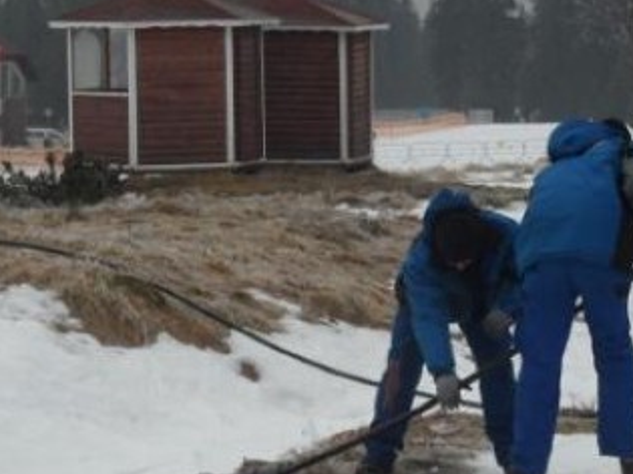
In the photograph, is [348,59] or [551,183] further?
[348,59]

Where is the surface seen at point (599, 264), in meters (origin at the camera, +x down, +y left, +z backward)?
(0.12, -1.27, -8.33)

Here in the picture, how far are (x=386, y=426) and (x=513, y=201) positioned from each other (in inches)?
649

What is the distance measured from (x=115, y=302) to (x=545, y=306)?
15.8ft

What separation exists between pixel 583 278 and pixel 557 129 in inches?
27.2

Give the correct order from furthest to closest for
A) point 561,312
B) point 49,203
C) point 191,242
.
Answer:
point 49,203
point 191,242
point 561,312

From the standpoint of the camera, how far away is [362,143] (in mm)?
34272

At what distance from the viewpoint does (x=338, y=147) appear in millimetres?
33390

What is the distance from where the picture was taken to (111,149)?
3236 centimetres

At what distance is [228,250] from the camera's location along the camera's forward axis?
53.0 feet

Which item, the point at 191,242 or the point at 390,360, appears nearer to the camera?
the point at 390,360

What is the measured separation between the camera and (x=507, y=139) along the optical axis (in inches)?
2441

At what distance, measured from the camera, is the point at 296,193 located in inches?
1054

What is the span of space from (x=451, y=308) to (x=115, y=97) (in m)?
23.9

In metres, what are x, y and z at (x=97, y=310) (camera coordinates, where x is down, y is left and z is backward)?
(0.48, 1.45, -12.46)

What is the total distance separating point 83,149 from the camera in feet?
107

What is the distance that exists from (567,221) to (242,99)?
24.4 metres

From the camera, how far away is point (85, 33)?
108 ft

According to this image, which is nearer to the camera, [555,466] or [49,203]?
[555,466]

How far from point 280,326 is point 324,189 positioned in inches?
567

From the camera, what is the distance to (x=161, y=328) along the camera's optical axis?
41.5 feet

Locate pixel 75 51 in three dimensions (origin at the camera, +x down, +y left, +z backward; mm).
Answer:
(-3271, 4236, -32926)

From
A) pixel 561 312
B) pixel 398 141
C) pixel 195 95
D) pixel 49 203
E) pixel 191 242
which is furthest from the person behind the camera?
pixel 398 141
